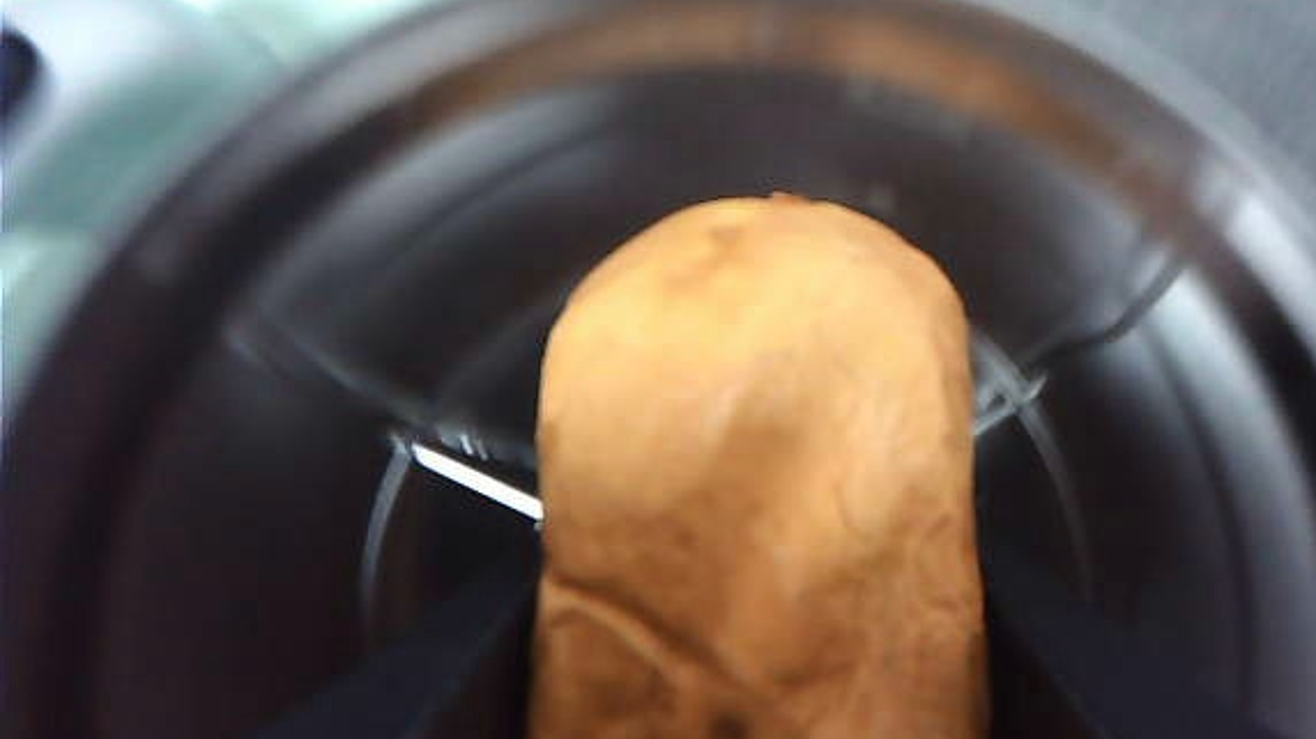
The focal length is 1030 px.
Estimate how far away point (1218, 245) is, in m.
0.118
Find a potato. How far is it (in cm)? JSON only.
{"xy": [760, 491], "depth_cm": 8.5}
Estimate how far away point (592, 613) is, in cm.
8.6
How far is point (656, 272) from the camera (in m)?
0.097
